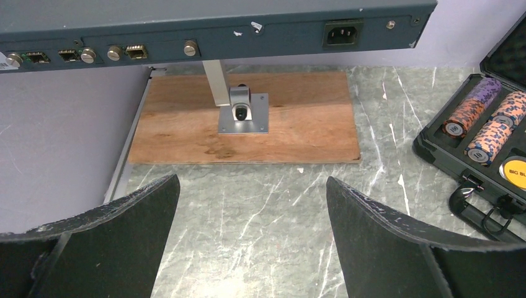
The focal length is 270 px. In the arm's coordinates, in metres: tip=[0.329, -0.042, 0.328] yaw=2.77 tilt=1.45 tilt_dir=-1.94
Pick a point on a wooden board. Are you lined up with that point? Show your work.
Wooden board: at (311, 136)
Going straight down, the gripper lands at: (265, 270)
Gap right in the image ~ 0.089 m
Gap up in the image ~ 0.233 m
Image right, in the arm's axes = (cos(yaw), sin(yaw)) = (cos(2.77), sin(2.77)) = (-0.932, 0.363)
Image up, in the arm's axes = (-sin(yaw), cos(yaw)) = (-0.363, -0.932)
Move = gap right * image right + gap up * image up = 0.089 * (-0.932, 0.363) + 0.233 * (-0.363, -0.932) = (-0.168, -0.185) m
New position = tip + move = (0.329, -0.042) + (-0.168, -0.185) = (0.161, -0.227) m
Length of the move = sqrt((-0.168)**2 + (-0.185)**2) = 0.250 m
Lined up (within 0.02 m)? 0.250 >= 0.02, so no
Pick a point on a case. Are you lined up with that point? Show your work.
Case: at (439, 148)
Going straight down, the gripper lands at: (265, 270)
Gap right in the image ~ 0.293 m
Gap up in the image ~ 0.179 m
Image right, in the arm's axes = (cos(yaw), sin(yaw)) = (cos(2.77), sin(2.77)) = (-0.932, 0.363)
Image up, in the arm's axes = (-sin(yaw), cos(yaw)) = (-0.363, -0.932)
Move = gap right * image right + gap up * image up = 0.293 * (-0.932, 0.363) + 0.179 * (-0.363, -0.932) = (-0.338, -0.060) m
New position = tip + move = (0.329, -0.042) + (-0.338, -0.060) = (-0.009, -0.102) m
Length of the move = sqrt((-0.338)**2 + (-0.060)**2) = 0.343 m
Lined up (within 0.02 m)? 0.343 >= 0.02, so no
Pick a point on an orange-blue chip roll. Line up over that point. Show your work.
Orange-blue chip roll: at (482, 149)
Going straight down, the gripper lands at: (265, 270)
Gap right in the image ~ 0.348 m
Gap up in the image ~ 0.166 m
Image right, in the arm's axes = (cos(yaw), sin(yaw)) = (cos(2.77), sin(2.77)) = (-0.932, 0.363)
Image up, in the arm's axes = (-sin(yaw), cos(yaw)) = (-0.363, -0.932)
Move = gap right * image right + gap up * image up = 0.348 * (-0.932, 0.363) + 0.166 * (-0.363, -0.932) = (-0.385, -0.028) m
New position = tip + move = (0.329, -0.042) + (-0.385, -0.028) = (-0.056, -0.070) m
Length of the move = sqrt((-0.385)**2 + (-0.028)**2) = 0.386 m
Already lined up (within 0.02 m)? 0.386 >= 0.02, so no
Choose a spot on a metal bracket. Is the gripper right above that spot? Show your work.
Metal bracket: at (244, 105)
Going straight down, the gripper lands at: (265, 270)
Gap right in the image ~ -0.038 m
Gap up in the image ~ 0.271 m
Image right, in the arm's axes = (cos(yaw), sin(yaw)) = (cos(2.77), sin(2.77)) = (-0.932, 0.363)
Image up, in the arm's axes = (-sin(yaw), cos(yaw)) = (-0.363, -0.932)
Move = gap right * image right + gap up * image up = -0.038 * (-0.932, 0.363) + 0.271 * (-0.363, -0.932) = (-0.063, -0.266) m
New position = tip + move = (0.329, -0.042) + (-0.063, -0.266) = (0.266, -0.308) m
Length of the move = sqrt((-0.063)**2 + (-0.266)**2) = 0.273 m
Lined up (within 0.02 m)? 0.273 >= 0.02, so no
